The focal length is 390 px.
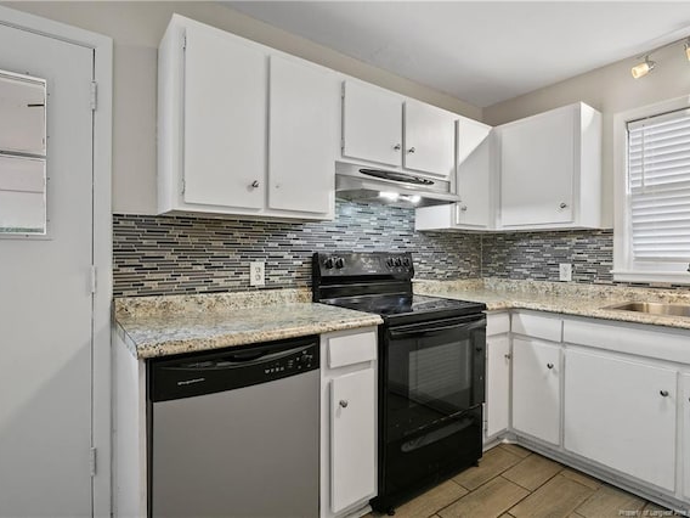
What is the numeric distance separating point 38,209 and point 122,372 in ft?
2.38

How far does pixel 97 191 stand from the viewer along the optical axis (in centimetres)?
171

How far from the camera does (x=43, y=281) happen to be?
1620mm

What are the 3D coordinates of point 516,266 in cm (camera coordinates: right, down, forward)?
(136, 6, 304)

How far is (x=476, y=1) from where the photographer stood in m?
1.88

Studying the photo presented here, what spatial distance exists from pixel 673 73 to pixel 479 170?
1203 millimetres

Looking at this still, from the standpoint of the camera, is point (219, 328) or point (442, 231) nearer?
point (219, 328)

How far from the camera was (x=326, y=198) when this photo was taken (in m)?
1.99

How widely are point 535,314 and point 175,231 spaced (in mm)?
2004

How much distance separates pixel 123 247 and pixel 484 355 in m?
1.93

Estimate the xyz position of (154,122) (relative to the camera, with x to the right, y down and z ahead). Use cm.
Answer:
(-87, -63, 183)

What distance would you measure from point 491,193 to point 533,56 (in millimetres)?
902

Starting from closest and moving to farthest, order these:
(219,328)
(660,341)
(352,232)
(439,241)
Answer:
(219,328) → (660,341) → (352,232) → (439,241)

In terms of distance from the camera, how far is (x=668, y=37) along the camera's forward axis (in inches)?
84.2

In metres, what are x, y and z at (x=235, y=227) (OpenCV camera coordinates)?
(-0.57, -0.16, 2.05)

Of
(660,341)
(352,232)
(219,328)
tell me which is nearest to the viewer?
(219,328)

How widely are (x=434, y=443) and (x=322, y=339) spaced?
87cm

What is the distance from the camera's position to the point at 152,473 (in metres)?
1.24

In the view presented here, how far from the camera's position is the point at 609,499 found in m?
1.85

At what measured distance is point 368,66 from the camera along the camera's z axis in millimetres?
2560

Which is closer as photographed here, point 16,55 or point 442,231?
point 16,55

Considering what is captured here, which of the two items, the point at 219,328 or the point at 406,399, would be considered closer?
the point at 219,328

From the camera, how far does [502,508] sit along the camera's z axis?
180 cm
